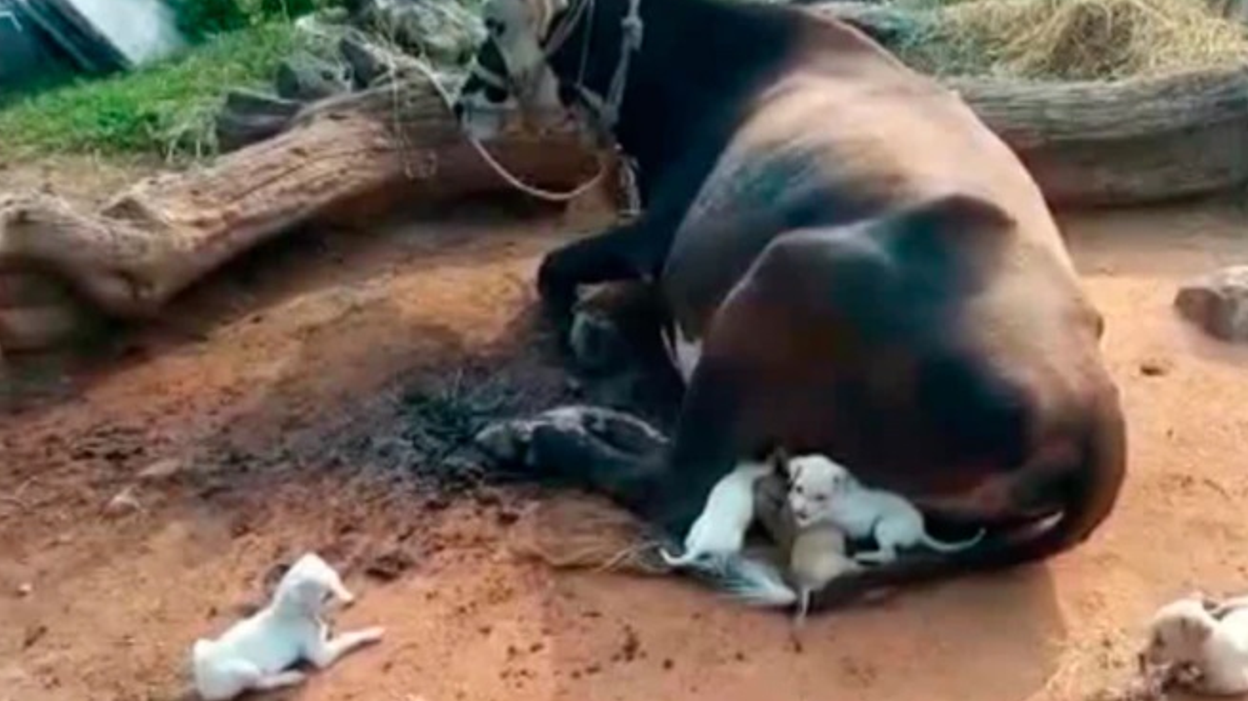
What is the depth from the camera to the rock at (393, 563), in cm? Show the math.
Edges: (366, 575), (411, 552)
Physical size parallel to the image plane ≈ 11.3 cm
Apparent size = sqrt((411 - 366)^2 + (575 - 552)^2) = 51 px
Focal length ≈ 2280 px
Depth = focal length * physical size / apparent size = 2280 * 11.3 / 51 = 505.2 cm
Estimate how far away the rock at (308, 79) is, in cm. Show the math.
Edges: (274, 76), (351, 77)
Physical size parallel to the image plane ≈ 25.6 cm
Apparent size = sqrt((351 - 274)^2 + (77 - 76)^2) = 77 px
Depth = focal length * physical size / apparent size = 2280 * 25.6 / 77 = 758.0 cm
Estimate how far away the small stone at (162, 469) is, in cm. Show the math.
Edges: (136, 479), (184, 462)
Physical size parallel to the image plane ≈ 12.5 cm
Apparent size = sqrt((184 - 136)^2 + (479 - 462)^2) = 51 px
Depth = focal length * physical size / apparent size = 2280 * 12.5 / 51 = 558.8 cm
